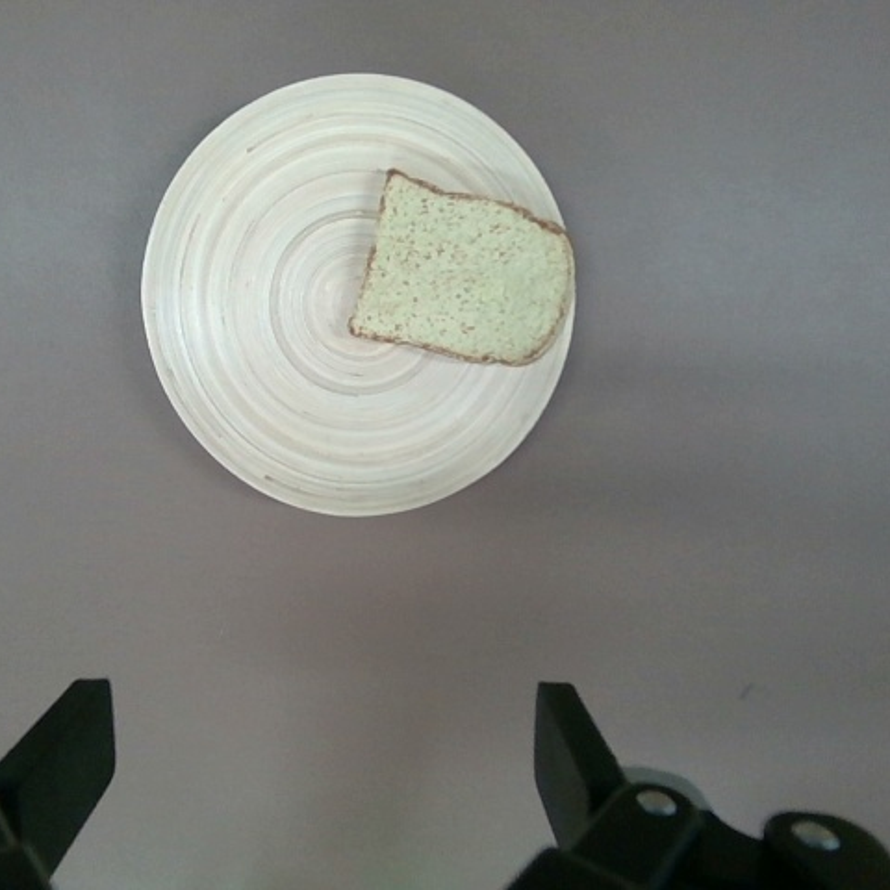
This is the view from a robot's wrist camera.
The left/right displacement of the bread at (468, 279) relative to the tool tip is eight centimetres to the right.
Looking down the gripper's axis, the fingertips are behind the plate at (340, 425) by thirty-eight centimetres.
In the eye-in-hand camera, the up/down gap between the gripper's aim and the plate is five centimetres up.
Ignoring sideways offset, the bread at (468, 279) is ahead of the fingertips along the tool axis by thirty-five centimetres.
